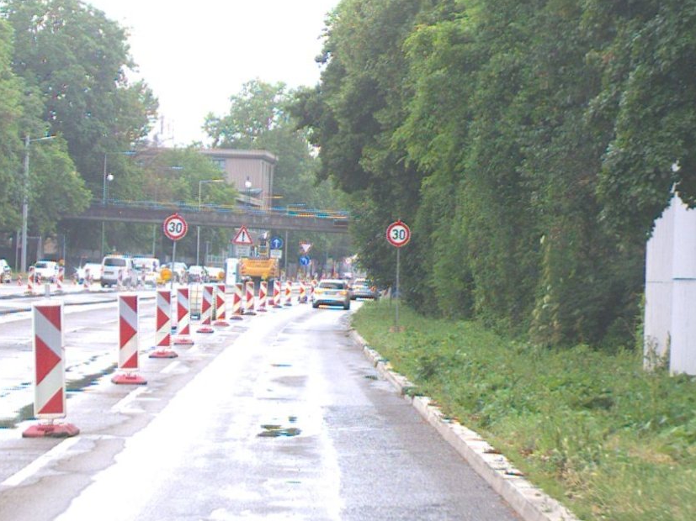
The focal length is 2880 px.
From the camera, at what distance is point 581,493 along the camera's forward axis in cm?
1862

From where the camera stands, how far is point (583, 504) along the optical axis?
1808cm

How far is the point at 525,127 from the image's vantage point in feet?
181

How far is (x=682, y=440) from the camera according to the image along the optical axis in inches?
947

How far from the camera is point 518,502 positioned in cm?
1997

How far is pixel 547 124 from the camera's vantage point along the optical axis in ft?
152

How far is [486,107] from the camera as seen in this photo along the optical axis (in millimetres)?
56496

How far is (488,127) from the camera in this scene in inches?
2235

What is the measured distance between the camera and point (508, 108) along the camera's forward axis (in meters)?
55.8
